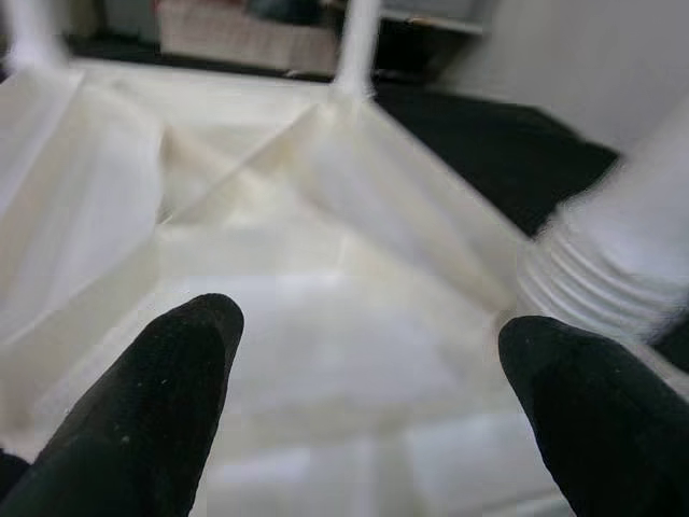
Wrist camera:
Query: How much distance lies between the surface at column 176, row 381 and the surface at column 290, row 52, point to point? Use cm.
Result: 110.4 cm.
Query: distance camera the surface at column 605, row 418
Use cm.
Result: 7.0 cm.
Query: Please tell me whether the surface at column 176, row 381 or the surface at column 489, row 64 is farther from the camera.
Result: The surface at column 489, row 64.
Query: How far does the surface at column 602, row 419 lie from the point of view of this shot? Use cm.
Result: 7.0 cm.
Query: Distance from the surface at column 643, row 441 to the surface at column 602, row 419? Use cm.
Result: 0.6 cm.
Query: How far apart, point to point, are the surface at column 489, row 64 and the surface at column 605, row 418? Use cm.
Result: 92.4 cm.
